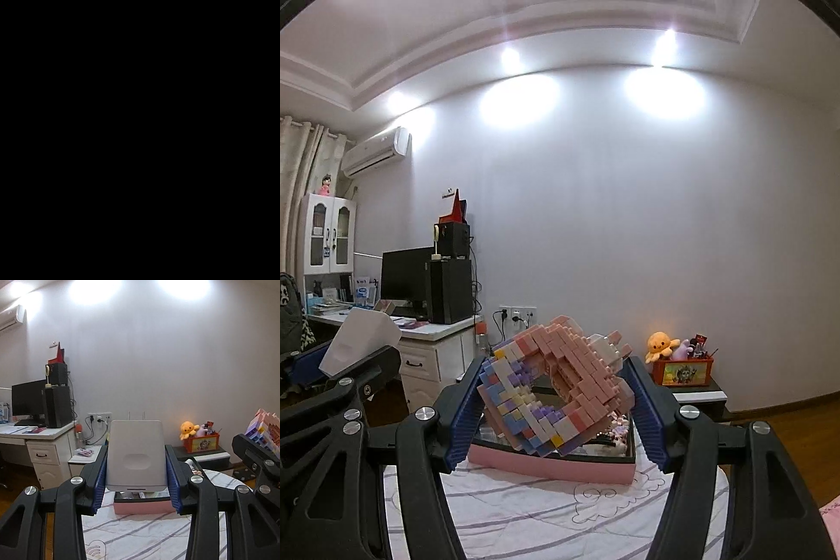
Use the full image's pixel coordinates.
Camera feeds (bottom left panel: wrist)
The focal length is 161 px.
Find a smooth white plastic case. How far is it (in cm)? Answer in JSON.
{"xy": [136, 458], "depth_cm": 9.7}
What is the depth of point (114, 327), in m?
1.47
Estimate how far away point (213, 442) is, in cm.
135.7
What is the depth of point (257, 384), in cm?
146.3
